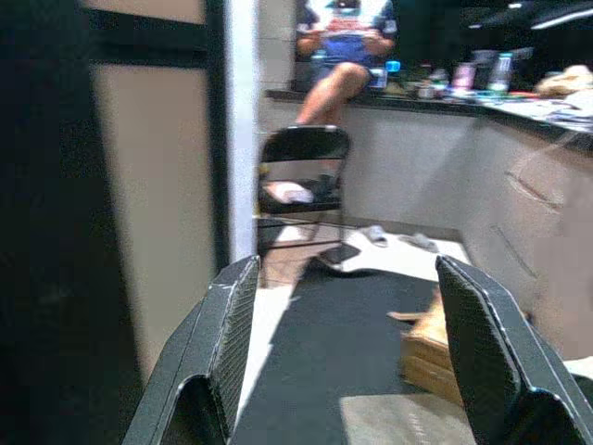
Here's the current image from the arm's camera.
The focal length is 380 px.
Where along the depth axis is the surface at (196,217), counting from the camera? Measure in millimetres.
Approximately 958 millimetres.

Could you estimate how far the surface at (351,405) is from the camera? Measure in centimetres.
I'd say 109.0 centimetres.

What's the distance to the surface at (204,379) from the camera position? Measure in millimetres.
Maybe 68 millimetres.

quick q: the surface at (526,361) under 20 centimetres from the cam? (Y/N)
Y.

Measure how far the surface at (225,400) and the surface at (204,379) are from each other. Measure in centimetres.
That's roughly 1.1 centimetres.

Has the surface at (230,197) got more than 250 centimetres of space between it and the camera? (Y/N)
N.

